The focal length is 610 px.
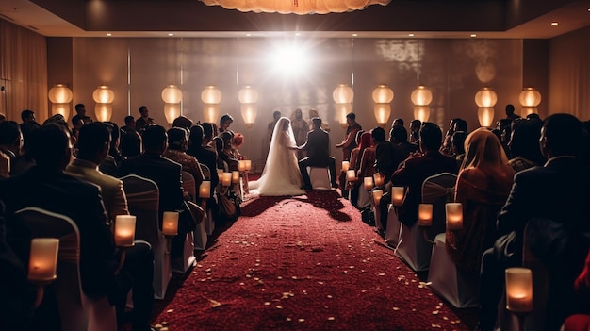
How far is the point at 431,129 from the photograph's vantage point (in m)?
4.87

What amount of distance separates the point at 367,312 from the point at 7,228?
2.30m

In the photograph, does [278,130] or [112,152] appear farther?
[278,130]

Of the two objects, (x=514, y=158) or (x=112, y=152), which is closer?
(x=514, y=158)

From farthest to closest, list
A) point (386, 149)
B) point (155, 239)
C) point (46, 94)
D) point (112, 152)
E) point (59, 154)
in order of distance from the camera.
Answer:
point (46, 94) → point (386, 149) → point (112, 152) → point (155, 239) → point (59, 154)

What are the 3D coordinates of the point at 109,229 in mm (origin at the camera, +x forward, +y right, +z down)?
(2736, -825, 285)

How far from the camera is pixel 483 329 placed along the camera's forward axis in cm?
325

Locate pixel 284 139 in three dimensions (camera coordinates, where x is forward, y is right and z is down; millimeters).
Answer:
(10539, -186, -453)

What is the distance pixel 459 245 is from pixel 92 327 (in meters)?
2.23

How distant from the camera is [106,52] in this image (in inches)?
575

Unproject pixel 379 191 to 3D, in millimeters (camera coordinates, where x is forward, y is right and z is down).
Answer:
(6262, 860, 269)

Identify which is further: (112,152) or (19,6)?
(19,6)

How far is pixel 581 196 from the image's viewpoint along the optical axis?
8.72 feet

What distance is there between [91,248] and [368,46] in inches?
507

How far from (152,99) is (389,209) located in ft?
32.8

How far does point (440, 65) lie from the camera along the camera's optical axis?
14.9 meters

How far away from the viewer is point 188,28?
13.4m

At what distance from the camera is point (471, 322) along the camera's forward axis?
143 inches

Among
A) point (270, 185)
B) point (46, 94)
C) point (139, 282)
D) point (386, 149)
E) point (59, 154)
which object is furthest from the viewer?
point (46, 94)

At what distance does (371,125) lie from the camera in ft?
49.2

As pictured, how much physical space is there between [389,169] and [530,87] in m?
9.31

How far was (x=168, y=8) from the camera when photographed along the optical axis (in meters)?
13.3

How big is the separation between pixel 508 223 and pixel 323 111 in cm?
1225
